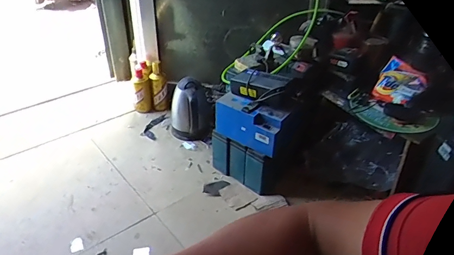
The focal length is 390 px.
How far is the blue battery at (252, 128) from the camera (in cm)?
120.9
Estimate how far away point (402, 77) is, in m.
1.214
